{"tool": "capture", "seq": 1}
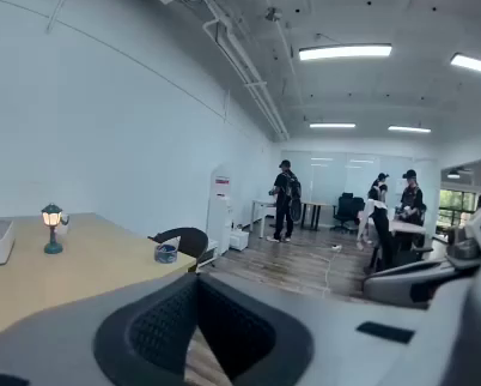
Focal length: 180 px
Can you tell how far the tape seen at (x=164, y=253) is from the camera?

0.61 m

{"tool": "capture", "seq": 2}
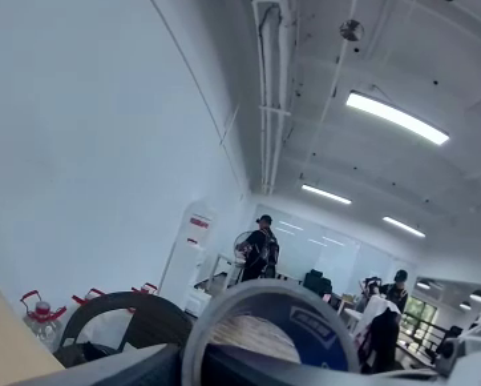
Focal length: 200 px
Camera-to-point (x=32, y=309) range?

0.41 m

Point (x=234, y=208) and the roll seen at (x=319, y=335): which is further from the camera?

point (x=234, y=208)

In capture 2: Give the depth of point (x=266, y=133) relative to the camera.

3.20 m

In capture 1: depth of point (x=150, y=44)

1.33 m

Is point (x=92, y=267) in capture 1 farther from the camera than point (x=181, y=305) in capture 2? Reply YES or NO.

NO

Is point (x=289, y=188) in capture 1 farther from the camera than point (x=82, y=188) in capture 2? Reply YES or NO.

YES

